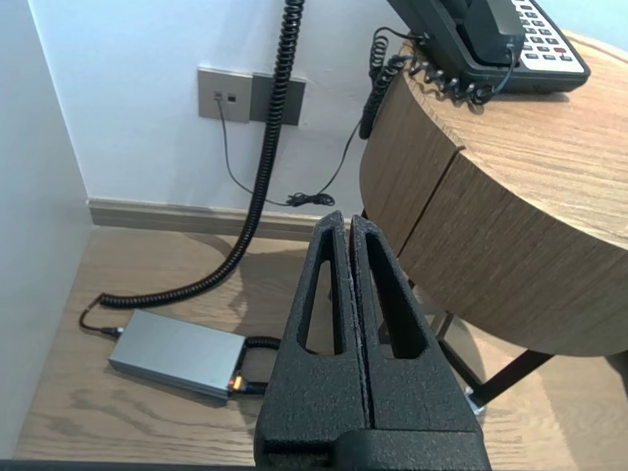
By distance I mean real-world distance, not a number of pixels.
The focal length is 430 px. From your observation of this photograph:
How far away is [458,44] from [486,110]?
62mm

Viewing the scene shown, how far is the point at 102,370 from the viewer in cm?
67.4

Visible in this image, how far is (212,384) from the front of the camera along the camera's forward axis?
637 millimetres

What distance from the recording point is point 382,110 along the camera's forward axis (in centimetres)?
41.8

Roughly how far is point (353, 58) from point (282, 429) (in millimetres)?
654

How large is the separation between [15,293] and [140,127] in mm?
317

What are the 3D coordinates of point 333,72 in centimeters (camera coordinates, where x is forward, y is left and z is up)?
(66.1, -3.0, 25.1)

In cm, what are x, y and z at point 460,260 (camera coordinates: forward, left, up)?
(36.2, -12.4, -2.1)

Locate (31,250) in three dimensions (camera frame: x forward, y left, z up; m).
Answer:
(0.603, 0.405, -0.021)

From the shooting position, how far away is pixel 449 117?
36.2 cm

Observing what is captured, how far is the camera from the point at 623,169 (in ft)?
1.179

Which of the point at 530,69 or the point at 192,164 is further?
the point at 192,164

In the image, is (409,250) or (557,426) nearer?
(409,250)

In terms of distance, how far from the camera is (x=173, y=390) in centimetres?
67.2

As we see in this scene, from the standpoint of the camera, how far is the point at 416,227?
0.387m

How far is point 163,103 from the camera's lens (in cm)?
67.7

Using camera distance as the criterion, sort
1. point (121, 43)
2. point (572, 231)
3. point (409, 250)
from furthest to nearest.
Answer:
point (121, 43)
point (409, 250)
point (572, 231)

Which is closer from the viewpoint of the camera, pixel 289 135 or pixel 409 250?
pixel 409 250

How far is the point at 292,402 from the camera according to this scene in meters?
0.073

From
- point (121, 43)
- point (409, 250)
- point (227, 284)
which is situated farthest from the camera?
point (227, 284)

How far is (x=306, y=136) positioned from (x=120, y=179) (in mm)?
359

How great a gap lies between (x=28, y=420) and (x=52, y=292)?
192 millimetres

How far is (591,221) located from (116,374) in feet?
2.213
